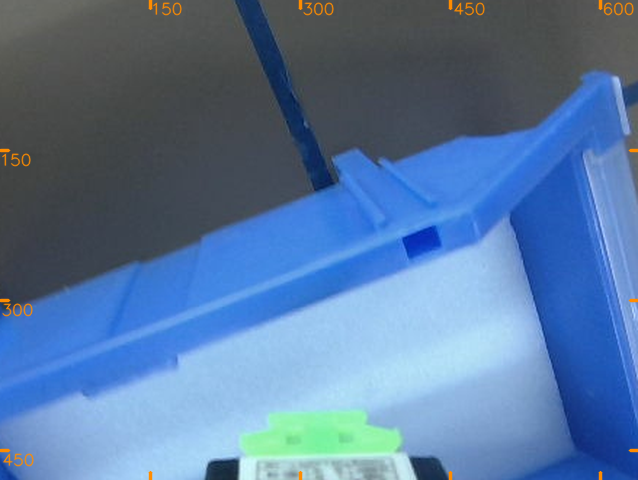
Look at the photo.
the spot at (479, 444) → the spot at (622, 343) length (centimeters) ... 10
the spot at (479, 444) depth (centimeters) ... 36
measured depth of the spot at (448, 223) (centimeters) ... 19
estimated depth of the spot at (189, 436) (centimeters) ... 33
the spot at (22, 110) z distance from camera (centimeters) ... 31
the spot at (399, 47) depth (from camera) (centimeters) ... 32
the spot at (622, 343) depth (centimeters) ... 30
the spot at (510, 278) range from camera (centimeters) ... 33
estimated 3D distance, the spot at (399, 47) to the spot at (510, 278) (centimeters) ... 12
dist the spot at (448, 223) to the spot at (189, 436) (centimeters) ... 20
